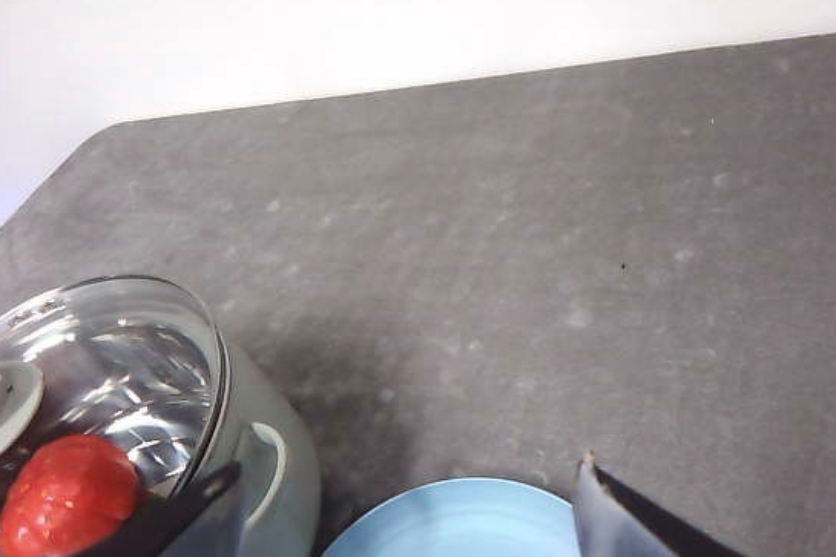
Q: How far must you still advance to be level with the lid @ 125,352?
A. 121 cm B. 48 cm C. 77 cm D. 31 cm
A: D
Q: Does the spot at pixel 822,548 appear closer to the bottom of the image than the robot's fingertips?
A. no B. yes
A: B
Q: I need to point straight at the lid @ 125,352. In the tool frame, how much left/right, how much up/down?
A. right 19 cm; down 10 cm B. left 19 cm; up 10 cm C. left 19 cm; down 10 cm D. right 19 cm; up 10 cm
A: C
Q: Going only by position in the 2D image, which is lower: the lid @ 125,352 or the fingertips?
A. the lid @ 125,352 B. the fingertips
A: B
